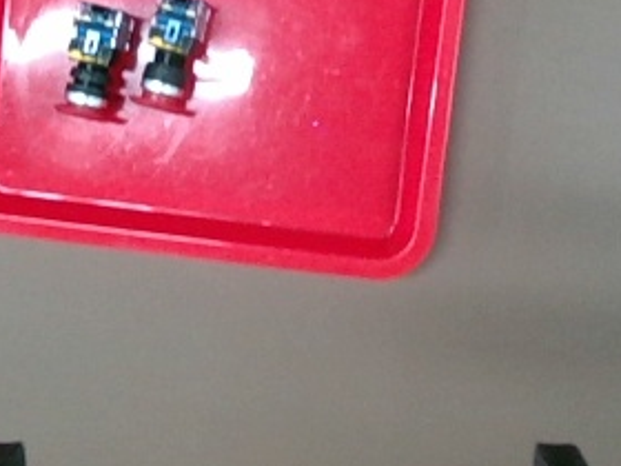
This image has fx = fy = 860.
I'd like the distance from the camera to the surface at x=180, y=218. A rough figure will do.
60 cm

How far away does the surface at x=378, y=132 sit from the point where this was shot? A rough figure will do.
59 cm

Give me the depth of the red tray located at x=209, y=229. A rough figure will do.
59 cm

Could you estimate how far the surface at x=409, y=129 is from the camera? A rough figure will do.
59 cm

